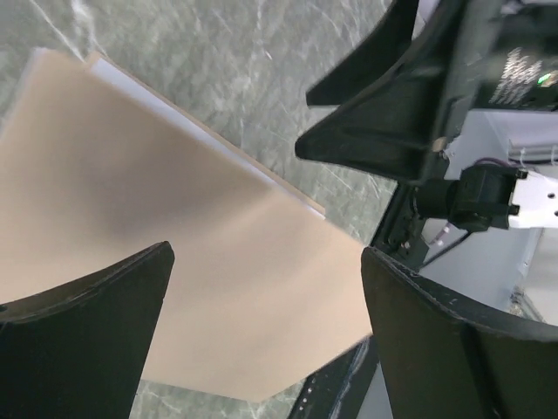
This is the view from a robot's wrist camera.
Question: Distance of point (139,370) from the lens?
A. 4.6in
B. 3.2in
C. 2.2in
D. 1.5in
Answer: A

Question: How far into the scene is point (527,111), counting from the camera?
A. 12.7in
B. 19.9in
C. 5.2in
D. 8.1in
Answer: D

Question: Point (388,323) is how far from the camera?
A. 4.4in
B. 8.5in
Answer: A

Question: What's the depth of point (506,24) in this frame?
A. 2.7in
B. 1.7in
C. 4.5in
D. 7.2in
Answer: D

Question: Range to point (221,397)?
A. 15.0in
B. 8.9in
Answer: A

Question: What's the range from the camera to point (80,55)?
A. 3.0in
B. 4.6in
C. 7.2in
D. 11.2in
Answer: D

Question: At what distance from the camera does point (46,346) appear?
A. 1.6in
B. 2.8in
Answer: B

